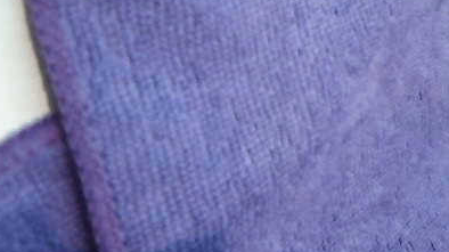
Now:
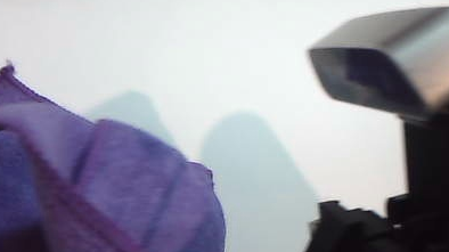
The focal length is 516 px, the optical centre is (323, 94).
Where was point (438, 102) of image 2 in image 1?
moved
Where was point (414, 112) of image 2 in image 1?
moved
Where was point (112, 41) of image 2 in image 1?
out of view
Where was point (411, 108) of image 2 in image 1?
moved
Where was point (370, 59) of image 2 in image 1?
moved
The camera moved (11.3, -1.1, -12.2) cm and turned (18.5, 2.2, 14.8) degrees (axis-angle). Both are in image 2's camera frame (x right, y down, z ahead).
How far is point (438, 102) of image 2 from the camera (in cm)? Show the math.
Same point in image 1: it moved, so can't triangulate
Depth by eye ~ 14.6 cm
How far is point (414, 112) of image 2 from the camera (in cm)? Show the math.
Same point in image 1: it moved, so can't triangulate
Depth by eye ~ 15.1 cm
